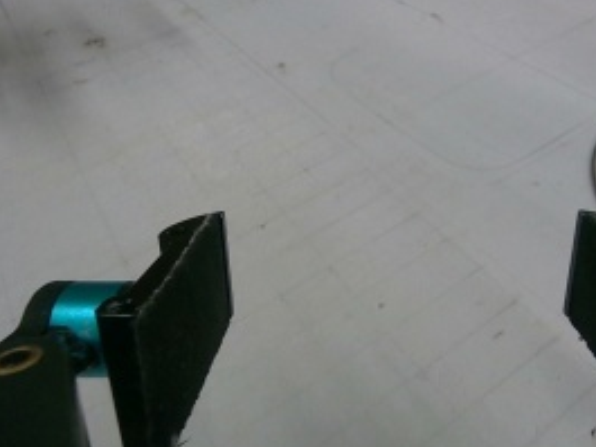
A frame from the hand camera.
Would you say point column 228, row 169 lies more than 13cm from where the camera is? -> Yes
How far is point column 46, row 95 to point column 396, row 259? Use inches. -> 10.5in
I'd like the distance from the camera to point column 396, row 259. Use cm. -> 20.2cm
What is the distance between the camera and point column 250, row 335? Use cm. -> 18.9cm
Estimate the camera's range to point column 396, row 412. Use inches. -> 6.3in
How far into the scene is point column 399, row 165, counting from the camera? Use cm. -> 24.1cm
